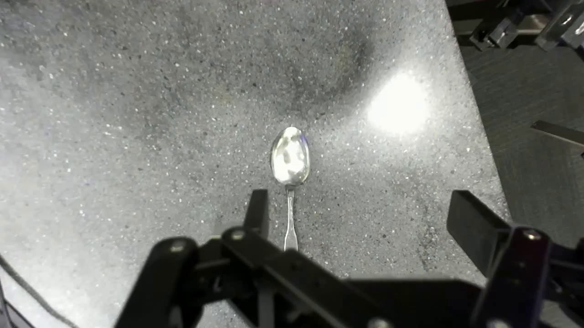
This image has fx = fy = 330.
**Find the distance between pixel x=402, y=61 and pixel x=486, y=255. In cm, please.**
20.8 cm.

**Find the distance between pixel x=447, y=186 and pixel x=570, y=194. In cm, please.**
146.5 cm.

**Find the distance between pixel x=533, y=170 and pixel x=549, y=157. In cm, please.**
7.5 cm.

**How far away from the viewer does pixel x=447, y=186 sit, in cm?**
33.6 cm.

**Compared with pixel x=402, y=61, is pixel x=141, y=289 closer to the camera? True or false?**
True.

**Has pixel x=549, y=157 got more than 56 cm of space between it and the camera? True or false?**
True.

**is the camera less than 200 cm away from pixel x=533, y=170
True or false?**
True.

